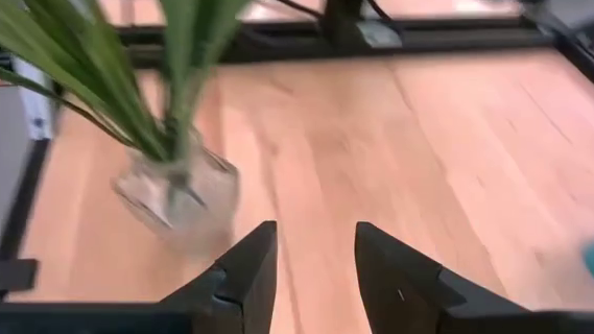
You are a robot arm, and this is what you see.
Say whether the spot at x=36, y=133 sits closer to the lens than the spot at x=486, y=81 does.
Yes

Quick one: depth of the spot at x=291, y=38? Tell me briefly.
The scene depth at the spot at x=291, y=38 is 0.469 m.

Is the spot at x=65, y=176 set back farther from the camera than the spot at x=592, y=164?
No

